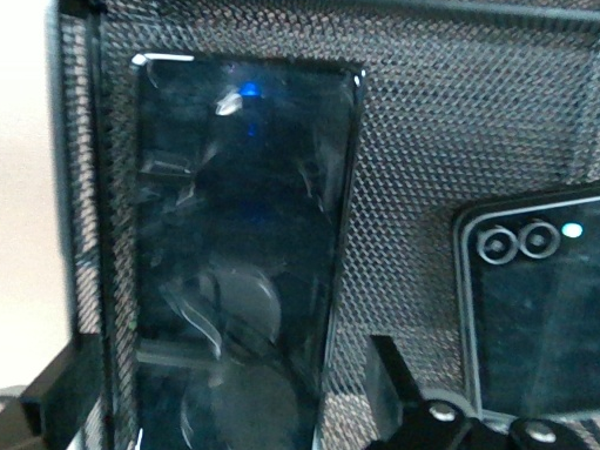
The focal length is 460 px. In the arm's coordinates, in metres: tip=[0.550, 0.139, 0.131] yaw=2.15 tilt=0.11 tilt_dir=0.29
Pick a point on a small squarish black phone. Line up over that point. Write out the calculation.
Small squarish black phone: at (558, 308)
Spot straight below the gripper: (245, 287)
Gap right in the picture ≈ 0.124 m
Gap up in the picture ≈ 0.006 m (measured in the arm's xy plane; from this camera angle, the point appears below the landing spot)
Picture right, in the arm's axes = (cos(yaw), sin(yaw)) = (cos(2.15), sin(2.15)) = (-0.547, 0.837)
Picture up, in the arm's axes = (-sin(yaw), cos(yaw)) = (-0.837, -0.547)
Move = gap right · picture right + gap up · picture up = 0.124 · (-0.547, 0.837) + 0.006 · (-0.837, -0.547) = (-0.073, 0.101) m
New position = tip + move = (0.550, 0.139) + (-0.073, 0.101) = (0.477, 0.240) m
Distance to move = √((-0.073)² + 0.101²) = 0.125 m
Already lined up (within 0.02 m)? 0.125 ≥ 0.02, so no
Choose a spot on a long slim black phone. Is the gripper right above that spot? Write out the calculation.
Long slim black phone: at (241, 249)
Spot straight below the gripper: (245, 287)
Gap right in the picture ≈ -0.001 m
Gap up in the picture ≈ 0.019 m
Picture right, in the arm's axes = (cos(yaw), sin(yaw)) = (cos(2.15), sin(2.15)) = (-0.547, 0.837)
Picture up, in the arm's axes = (-sin(yaw), cos(yaw)) = (-0.837, -0.547)
Move = gap right · picture right + gap up · picture up = -0.001 · (-0.547, 0.837) + 0.019 · (-0.837, -0.547) = (-0.015, -0.011) m
New position = tip + move = (0.550, 0.139) + (-0.015, -0.011) = (0.535, 0.128) m
Distance to move = √((-0.015)² + (-0.011)²) = 0.019 m
Lined up (within 0.02 m)? 0.019 < 0.02, so yes
